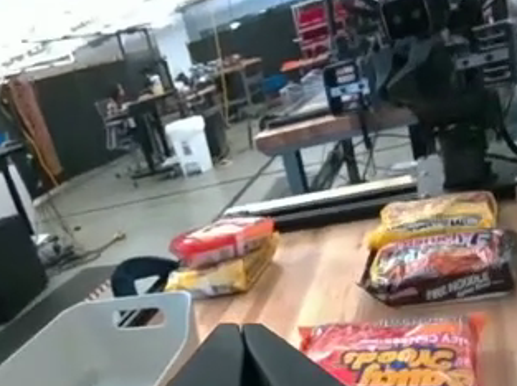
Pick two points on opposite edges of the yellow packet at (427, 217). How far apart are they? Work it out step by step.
Actual size ≈ 12.5 cm
Opposite edges: (376, 228), (496, 204)
Size in the image = √((496 - 376)² + (228 - 204)²) = 122 px
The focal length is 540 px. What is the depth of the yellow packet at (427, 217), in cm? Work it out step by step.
Distance from the camera = focal length × actual size / size in the image = 540 × 12.5 / 122 = 55.3 cm
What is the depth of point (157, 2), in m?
5.444
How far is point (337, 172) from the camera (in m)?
2.852
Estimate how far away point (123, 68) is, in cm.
568.3
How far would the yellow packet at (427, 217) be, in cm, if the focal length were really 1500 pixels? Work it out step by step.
Distance from the camera = focal length × actual size / size in the image = 1500 × 12.5 / 122 = 153.7 cm
